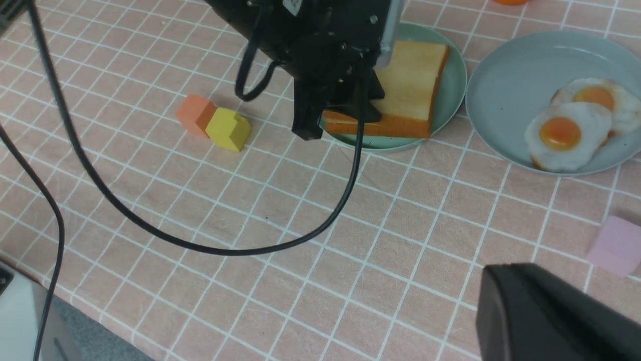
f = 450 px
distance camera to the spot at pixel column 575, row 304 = 9.2 cm.
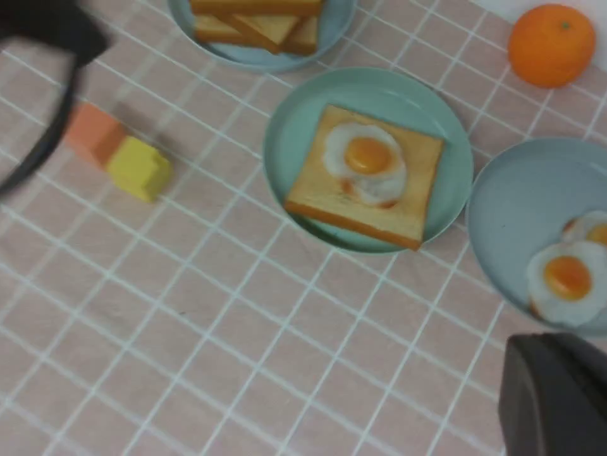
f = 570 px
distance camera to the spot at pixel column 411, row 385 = 44.9 cm.
